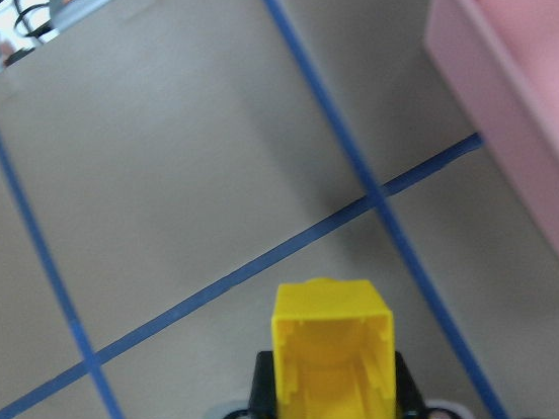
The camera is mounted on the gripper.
Please determine whether the spot at pixel (x=133, y=64) is closer to the camera than the spot at pixel (x=447, y=395). Return JSON. -> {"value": false}
How far is the spot at pixel (x=65, y=224) away from the spot at pixel (x=537, y=408)? (Unit: centimetres) Return JSON. -> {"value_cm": 36.3}
If you measured straight from the spot at pixel (x=205, y=332) to the spot at pixel (x=421, y=87) with a ruler, what would you get? (Unit: centimetres) Return JSON. -> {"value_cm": 23.6}
Tell me the distance from the viewpoint to the spot at pixel (x=421, y=87). (Unit: centimetres) Return JSON. -> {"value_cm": 33.2}
Which of these is closer to the viewer: the spot at pixel (x=65, y=224) or the spot at pixel (x=537, y=408)? Return JSON. -> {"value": "spot at pixel (x=537, y=408)"}
